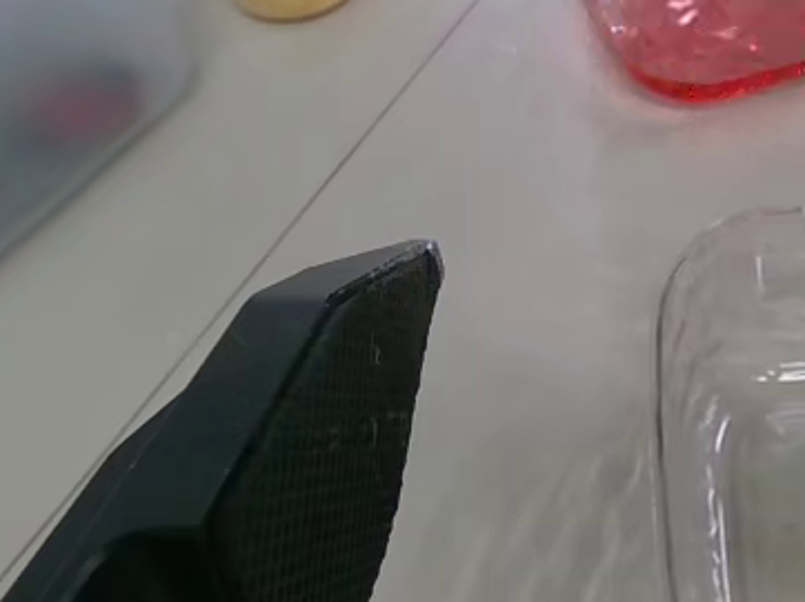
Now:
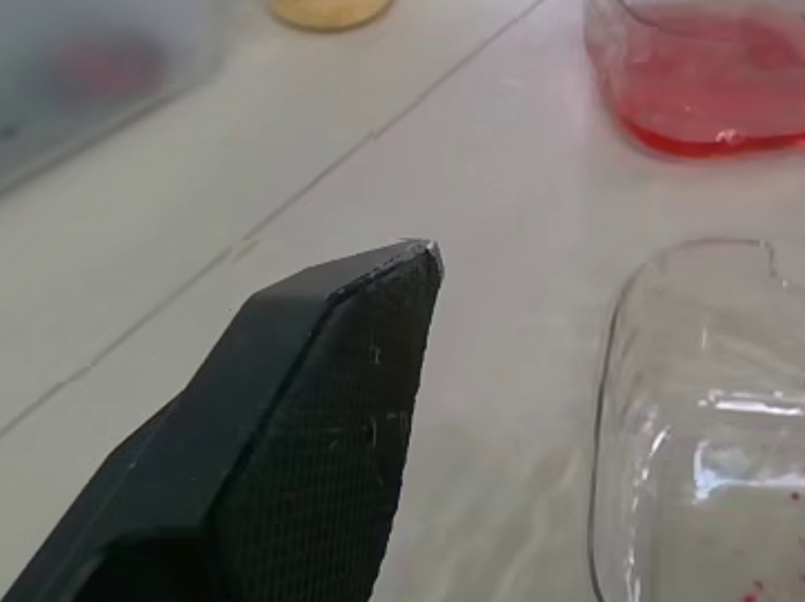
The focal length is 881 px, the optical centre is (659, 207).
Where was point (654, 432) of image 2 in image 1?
[717, 420]
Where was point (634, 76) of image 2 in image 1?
[635, 23]
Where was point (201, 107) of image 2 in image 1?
[186, 128]
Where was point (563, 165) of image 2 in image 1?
[574, 130]
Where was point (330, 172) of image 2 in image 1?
[332, 178]
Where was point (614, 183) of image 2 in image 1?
[631, 142]
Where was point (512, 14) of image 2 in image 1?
out of view
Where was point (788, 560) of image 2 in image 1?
out of view
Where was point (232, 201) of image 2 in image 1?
[236, 227]
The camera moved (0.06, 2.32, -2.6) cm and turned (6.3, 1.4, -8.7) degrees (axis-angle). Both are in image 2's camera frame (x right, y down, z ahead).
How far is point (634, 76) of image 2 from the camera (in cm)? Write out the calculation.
Match in image 1: (635, 23)
Lens distortion: small
Without the rotation = (635, 23) rotated by (-6.3, -1.4, 8.7) degrees = (634, 119)
Disparity in y = 119 - 76 = 43 px
Pixels from centre = 119 - 207 = -88 px
Depth = (focal length * move down - pixels from centre * move ahead) / disparity = (881 * 2.32 - (-88) * (-2.6)) / 43 = (2043.92 - 228.8) / 43 = 1815.12 / 43 = 42.2 cm
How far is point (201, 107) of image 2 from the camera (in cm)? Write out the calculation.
Match in image 1: (186, 128)
Lens distortion: small
Without the rotation = (186, 128) rotated by (-6.3, -1.4, 8.7) degrees = (172, 152)
Disparity in y = 152 - 107 = 45 px
Pixels from centre = 152 - 207 = -55 px
Depth = (focal length * move down - pixels from centre * move ahead) / disparity = (881 * 2.32 - (-55) * (-2.6)) / 45 = (2043.92 - 143) / 45 = 1900.92 / 45 = 42.2 cm
